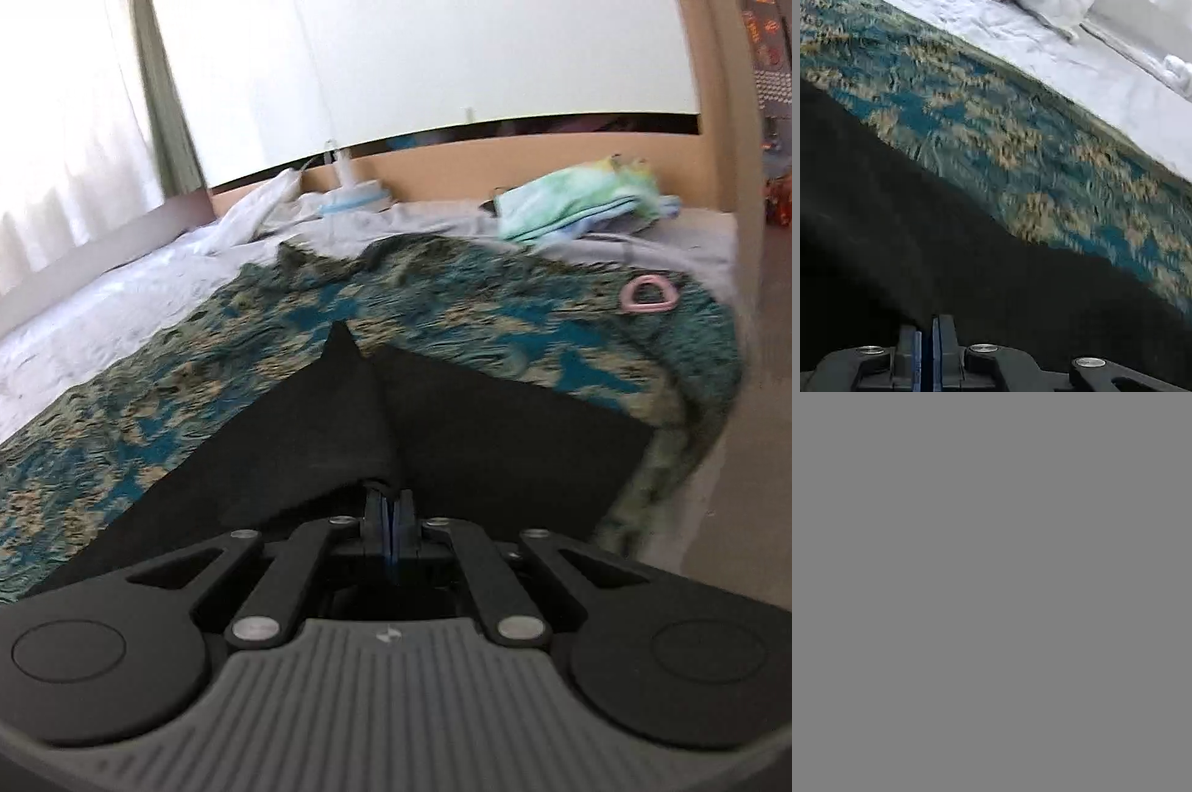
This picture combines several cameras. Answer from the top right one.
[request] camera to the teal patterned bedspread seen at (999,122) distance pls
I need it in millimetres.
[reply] Approximately 515 mm.
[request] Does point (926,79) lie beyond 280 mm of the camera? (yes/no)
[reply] yes
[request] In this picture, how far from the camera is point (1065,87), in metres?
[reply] It's about 0.757 m away.
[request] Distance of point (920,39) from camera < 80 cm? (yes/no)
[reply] yes
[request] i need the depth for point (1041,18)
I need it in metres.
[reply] Roughly 1.096 m.
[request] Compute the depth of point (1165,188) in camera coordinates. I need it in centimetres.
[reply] 59.8 cm or so.
